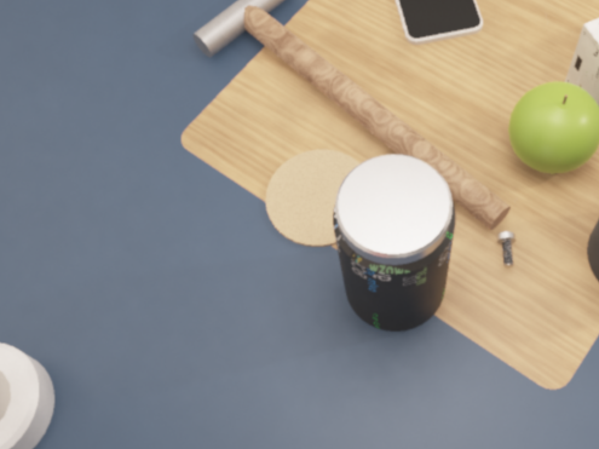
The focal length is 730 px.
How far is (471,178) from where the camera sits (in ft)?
1.960

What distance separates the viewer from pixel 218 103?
27.18 inches

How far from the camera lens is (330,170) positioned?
2.098ft

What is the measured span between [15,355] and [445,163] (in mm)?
369

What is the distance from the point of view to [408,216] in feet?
1.491

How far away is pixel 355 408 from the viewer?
0.552m

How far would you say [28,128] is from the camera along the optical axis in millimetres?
704

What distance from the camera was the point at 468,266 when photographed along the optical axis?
1.932ft

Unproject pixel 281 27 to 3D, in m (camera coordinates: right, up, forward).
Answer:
(-0.017, 0.185, 0.691)

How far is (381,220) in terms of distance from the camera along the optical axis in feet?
1.494

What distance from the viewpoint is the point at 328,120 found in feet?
2.189

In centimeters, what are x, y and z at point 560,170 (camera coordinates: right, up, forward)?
(21.2, 4.4, 58.3)

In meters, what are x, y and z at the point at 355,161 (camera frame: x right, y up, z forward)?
(0.049, 0.055, 0.640)
